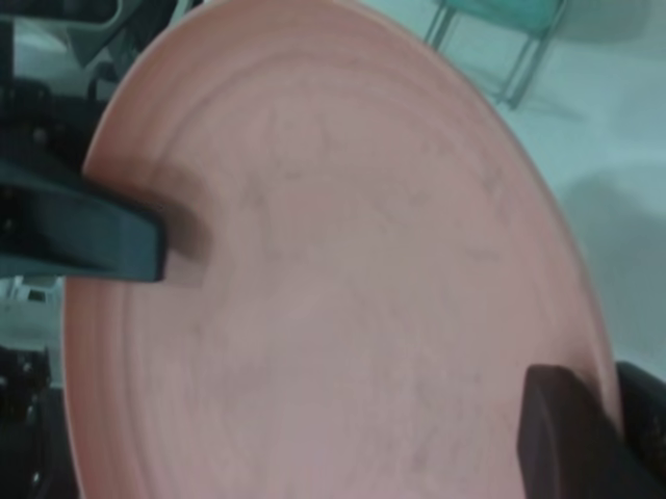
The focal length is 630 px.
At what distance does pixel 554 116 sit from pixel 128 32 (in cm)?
114.6

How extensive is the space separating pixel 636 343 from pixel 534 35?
168 millimetres

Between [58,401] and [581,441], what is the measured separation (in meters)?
0.507

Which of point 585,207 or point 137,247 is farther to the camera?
point 585,207

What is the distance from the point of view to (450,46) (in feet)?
1.311

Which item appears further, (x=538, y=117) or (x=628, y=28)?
(x=538, y=117)

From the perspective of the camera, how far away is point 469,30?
38.8 centimetres

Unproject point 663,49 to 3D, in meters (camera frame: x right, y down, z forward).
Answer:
(0.151, -0.093, 0.287)

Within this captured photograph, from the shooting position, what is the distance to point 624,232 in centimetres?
28.6

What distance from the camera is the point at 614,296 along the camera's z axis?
11.17 inches

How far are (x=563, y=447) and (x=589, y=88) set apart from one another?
262mm

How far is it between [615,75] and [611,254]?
0.087 m

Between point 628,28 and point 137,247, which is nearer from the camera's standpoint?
point 137,247

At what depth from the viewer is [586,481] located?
0.286 ft

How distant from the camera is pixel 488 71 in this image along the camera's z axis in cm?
37.0

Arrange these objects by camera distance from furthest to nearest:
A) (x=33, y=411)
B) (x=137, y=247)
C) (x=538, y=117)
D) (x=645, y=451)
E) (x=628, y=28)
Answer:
(x=33, y=411)
(x=538, y=117)
(x=628, y=28)
(x=137, y=247)
(x=645, y=451)

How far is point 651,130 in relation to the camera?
28.5 centimetres

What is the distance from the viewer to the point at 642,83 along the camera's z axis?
29.2 cm

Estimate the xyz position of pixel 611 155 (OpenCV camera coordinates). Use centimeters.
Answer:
(13.2, -4.6, 29.8)

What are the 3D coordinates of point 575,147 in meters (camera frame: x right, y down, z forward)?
(0.122, -0.053, 0.314)

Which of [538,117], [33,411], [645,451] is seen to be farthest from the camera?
[33,411]

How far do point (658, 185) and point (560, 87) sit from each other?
7.9 cm

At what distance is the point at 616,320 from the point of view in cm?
28.1
